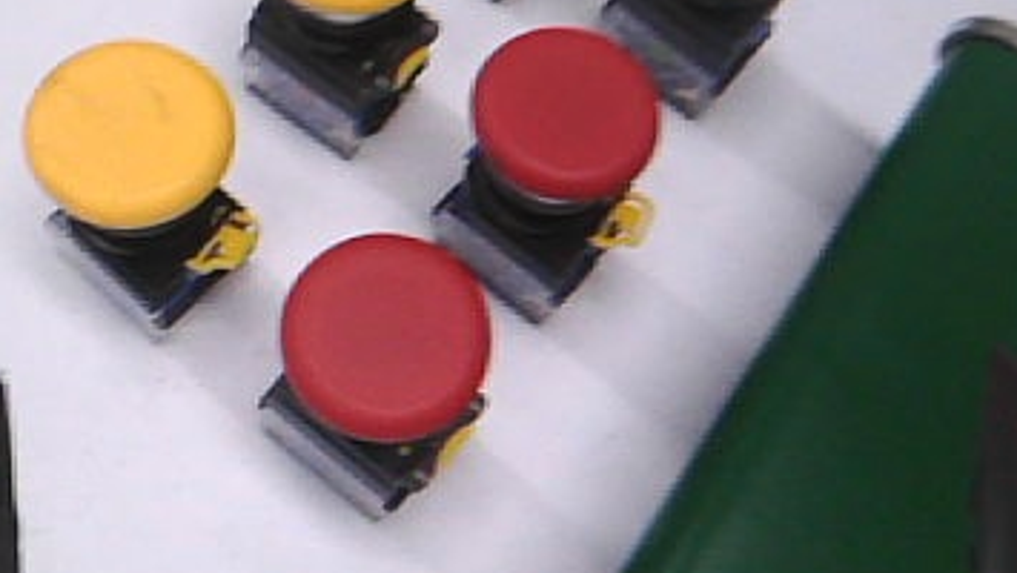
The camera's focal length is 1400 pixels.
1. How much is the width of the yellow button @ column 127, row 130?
4 centimetres
